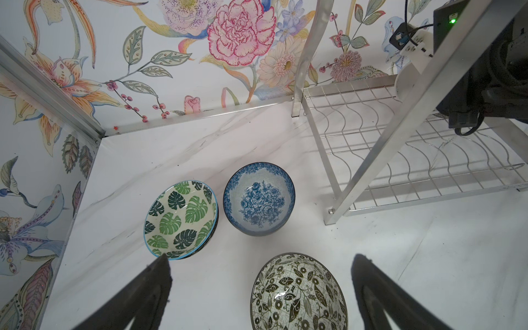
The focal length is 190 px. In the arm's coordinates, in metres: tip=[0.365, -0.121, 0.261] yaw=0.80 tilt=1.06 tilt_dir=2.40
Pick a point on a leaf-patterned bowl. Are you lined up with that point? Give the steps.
Leaf-patterned bowl: pixel (297, 299)
Going straight down, the gripper lands at: (269, 282)
Gap right in the image ≈ 0.041 m
Gap up in the image ≈ -0.019 m
Image right, in the arm's axes = (cos(yaw), sin(yaw)) = (cos(0.80), sin(0.80)) = (0.697, 0.717)
Image up, in the arm's axes = (-sin(yaw), cos(yaw)) = (-0.717, 0.697)
Move = gap right × image right + gap up × image up = 0.041 × (0.697, 0.717) + (-0.019) × (-0.717, 0.697) = (0.042, 0.016) m
Goal = tip + move = (0.365, -0.121) + (0.042, 0.016) = (0.407, -0.105) m
Distance to move = √(0.042² + 0.016²) = 0.045 m
Lined up (within 0.02 m)? 0.045 ≥ 0.02, so no
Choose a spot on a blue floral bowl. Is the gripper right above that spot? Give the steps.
Blue floral bowl: pixel (259, 194)
Going straight down, the gripper lands at: (269, 282)
Gap right in the image ≈ -0.016 m
Gap up in the image ≈ 0.132 m
Image right, in the arm's axes = (cos(yaw), sin(yaw)) = (cos(0.80), sin(0.80)) = (0.697, 0.717)
Image up, in the arm's axes = (-sin(yaw), cos(yaw)) = (-0.717, 0.697)
Move = gap right × image right + gap up × image up = -0.016 × (0.697, 0.717) + 0.132 × (-0.717, 0.697) = (-0.106, 0.081) m
Goal = tip + move = (0.365, -0.121) + (-0.106, 0.081) = (0.259, -0.040) m
Distance to move = √((-0.106)² + 0.081²) = 0.133 m
Lined up (within 0.02 m)? 0.133 ≥ 0.02, so no
